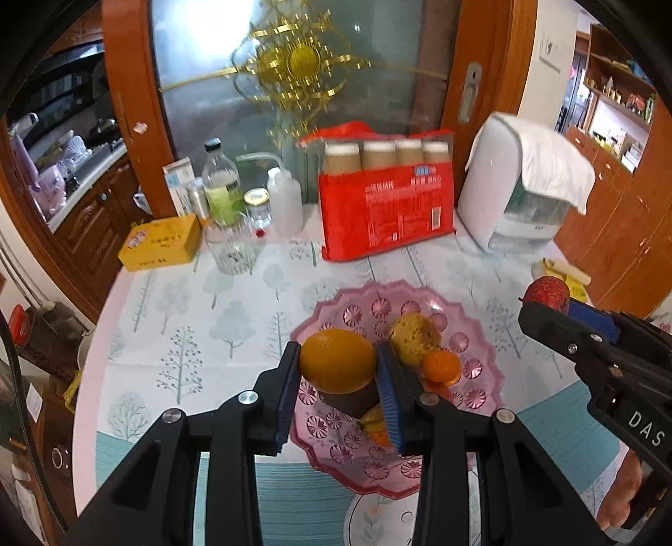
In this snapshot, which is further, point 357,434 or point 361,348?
point 357,434

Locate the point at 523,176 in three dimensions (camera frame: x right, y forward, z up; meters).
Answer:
(0.309, 0.310, 0.177)

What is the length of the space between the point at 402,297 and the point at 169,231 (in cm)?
47.0

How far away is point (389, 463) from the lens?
0.784 feet

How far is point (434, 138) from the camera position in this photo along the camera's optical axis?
0.414 meters

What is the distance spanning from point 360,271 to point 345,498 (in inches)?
14.39

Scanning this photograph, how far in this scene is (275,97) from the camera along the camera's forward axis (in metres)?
0.407

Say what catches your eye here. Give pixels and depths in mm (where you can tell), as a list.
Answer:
- cloth [553,164]
- yellow box [159,243]: 430 mm
- pink glass fruit bowl [474,365]
- yellow fruit [413,336]: 301 mm

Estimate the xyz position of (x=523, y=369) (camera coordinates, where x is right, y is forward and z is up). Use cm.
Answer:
(32.5, 33.9, -14.5)

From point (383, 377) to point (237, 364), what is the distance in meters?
0.303

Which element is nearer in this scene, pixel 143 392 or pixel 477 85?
pixel 143 392

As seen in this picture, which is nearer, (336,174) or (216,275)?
(336,174)

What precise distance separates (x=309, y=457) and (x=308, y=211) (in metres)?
0.486

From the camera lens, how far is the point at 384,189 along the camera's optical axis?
15.65 inches

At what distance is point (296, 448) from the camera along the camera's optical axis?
0.909 ft

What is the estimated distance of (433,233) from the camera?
486 millimetres

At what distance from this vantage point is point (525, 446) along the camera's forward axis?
1.90 inches

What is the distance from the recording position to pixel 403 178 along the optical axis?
400mm
